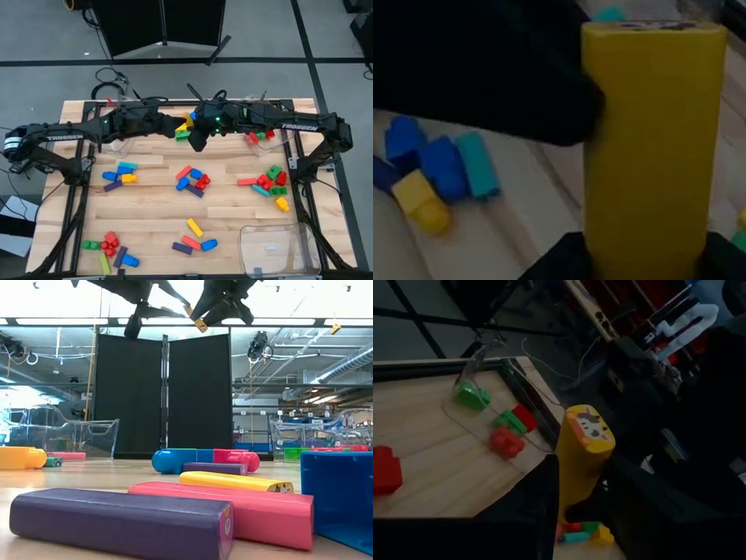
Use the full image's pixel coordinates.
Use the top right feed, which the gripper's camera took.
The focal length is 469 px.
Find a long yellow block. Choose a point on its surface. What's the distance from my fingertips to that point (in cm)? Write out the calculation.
Where the fingertips would meet: at (643, 253), depth: about 10.9 cm
Long yellow block: at (653, 171), depth: about 8.5 cm
Forward = object depth - fingertip depth = 8.5 - 10.9 = -2.4 cm
Right of the fingertips: about -0.1 cm
Down from the fingertips: about -1.9 cm
Distance = sqrt(forward^2 + right^2 + down^2) = sqrt((-2.4)^2 + (-0.1)^2 + (-1.9)^2) = 3.1 cm
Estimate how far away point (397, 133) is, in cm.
47.1
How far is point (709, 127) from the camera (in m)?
0.08
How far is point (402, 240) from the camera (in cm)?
44.4
